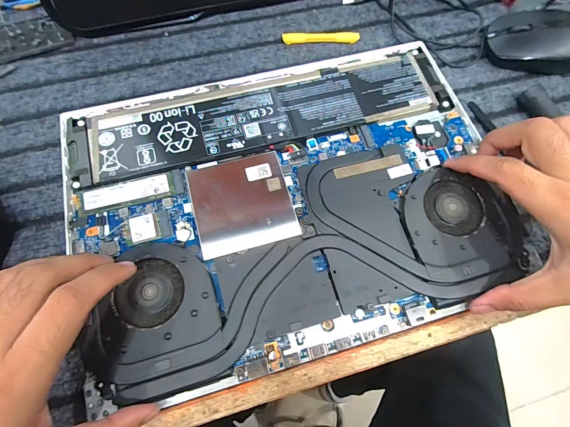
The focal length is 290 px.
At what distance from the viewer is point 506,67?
320mm

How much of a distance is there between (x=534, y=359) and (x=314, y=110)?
1.176m

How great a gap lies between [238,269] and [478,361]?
45.7cm

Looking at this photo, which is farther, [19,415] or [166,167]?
[166,167]

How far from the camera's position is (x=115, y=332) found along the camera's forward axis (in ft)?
0.646

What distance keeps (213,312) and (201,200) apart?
0.087 metres

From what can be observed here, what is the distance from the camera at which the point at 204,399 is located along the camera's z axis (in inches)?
8.47

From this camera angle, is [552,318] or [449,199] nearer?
[449,199]

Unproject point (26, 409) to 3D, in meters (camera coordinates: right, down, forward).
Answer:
(-0.118, 0.090, 0.127)

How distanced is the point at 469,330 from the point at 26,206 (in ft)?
1.275

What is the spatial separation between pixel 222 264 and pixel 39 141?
0.211m

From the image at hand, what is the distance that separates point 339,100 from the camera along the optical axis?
0.270 meters

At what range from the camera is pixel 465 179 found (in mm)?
251

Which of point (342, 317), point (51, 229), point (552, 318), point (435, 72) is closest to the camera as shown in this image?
point (342, 317)

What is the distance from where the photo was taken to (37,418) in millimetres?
133

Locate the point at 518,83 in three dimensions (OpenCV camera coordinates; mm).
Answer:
(245, -136, 317)

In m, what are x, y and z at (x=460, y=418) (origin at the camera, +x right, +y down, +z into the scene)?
(0.240, 0.282, 0.400)

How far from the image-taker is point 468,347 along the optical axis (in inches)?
18.05

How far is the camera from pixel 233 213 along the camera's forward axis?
0.229 metres

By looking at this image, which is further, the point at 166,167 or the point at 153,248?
the point at 166,167

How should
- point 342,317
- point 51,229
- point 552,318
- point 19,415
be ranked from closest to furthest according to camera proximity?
1. point 19,415
2. point 342,317
3. point 51,229
4. point 552,318

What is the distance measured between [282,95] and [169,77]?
11.9 centimetres

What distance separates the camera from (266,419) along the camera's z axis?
85.2 cm
